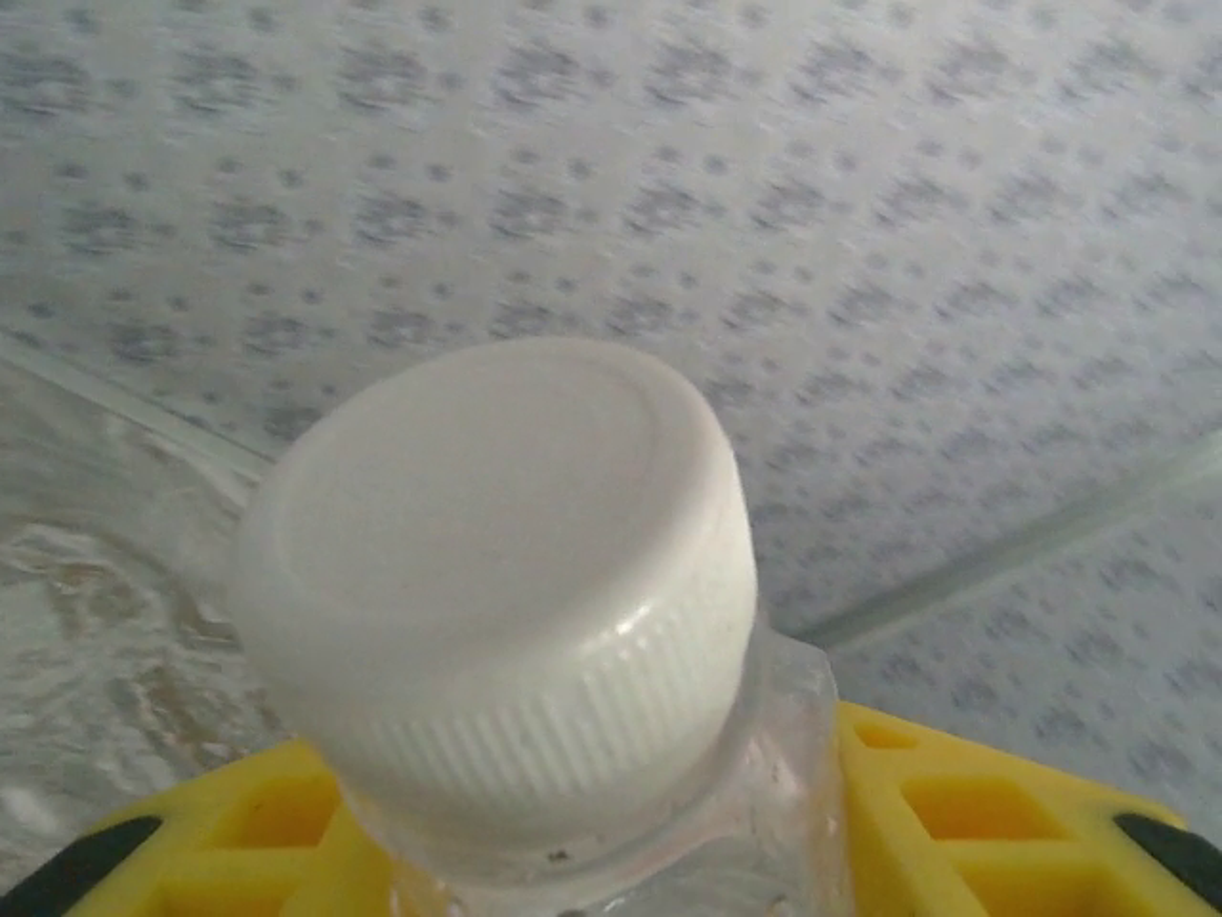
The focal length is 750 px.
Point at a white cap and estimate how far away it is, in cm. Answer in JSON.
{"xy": [493, 591], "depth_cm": 5.4}
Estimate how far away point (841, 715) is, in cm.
8.3
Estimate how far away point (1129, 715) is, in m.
0.72
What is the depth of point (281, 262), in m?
0.49
